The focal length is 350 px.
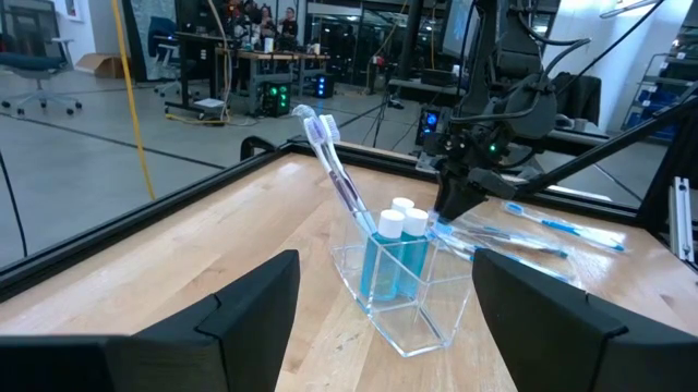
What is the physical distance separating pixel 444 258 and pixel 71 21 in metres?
5.417

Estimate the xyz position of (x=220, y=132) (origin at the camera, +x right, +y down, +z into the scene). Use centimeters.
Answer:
(-124.0, -63.8, 333.4)

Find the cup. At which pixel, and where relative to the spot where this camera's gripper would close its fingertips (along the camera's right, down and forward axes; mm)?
(398,299), offset (37, 82, 246)

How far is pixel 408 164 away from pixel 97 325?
600mm

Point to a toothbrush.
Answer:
(327, 163)

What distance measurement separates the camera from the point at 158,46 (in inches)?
159.01

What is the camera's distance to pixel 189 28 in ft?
11.040

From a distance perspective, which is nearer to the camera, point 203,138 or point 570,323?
point 570,323

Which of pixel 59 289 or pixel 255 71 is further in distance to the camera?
pixel 255 71

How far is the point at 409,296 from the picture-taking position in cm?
36.2

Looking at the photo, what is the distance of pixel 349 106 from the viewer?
3.964 m

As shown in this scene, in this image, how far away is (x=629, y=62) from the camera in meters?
3.437

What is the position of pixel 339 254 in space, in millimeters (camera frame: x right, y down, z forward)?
(-14, 65, 419)

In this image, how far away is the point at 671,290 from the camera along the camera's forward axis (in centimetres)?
45.4

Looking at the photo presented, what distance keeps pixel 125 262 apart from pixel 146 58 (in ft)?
15.242

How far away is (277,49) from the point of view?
140.09 inches

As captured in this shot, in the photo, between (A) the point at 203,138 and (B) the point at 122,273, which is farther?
(A) the point at 203,138

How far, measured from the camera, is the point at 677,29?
3.298 metres

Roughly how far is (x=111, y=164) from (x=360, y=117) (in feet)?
7.259
